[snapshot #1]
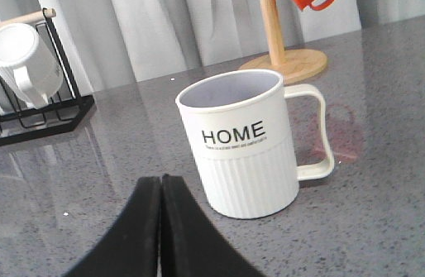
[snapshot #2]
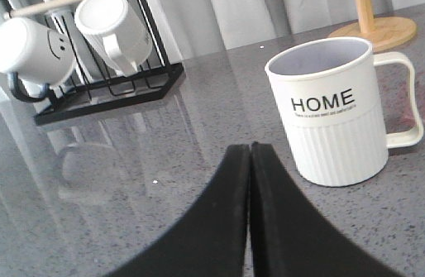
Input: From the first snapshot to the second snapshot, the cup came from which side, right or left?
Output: Left.
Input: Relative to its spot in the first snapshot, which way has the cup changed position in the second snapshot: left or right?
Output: Right.
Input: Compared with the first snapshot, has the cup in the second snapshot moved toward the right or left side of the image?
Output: Right.
